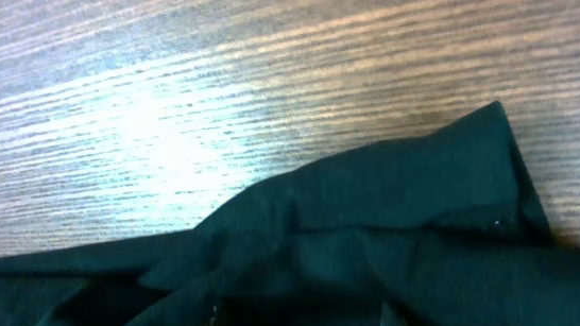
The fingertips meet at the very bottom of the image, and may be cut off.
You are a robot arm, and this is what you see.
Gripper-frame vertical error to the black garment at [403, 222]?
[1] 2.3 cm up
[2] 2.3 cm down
[1] 2.3 cm up
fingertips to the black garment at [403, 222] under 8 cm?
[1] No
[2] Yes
[2] Yes
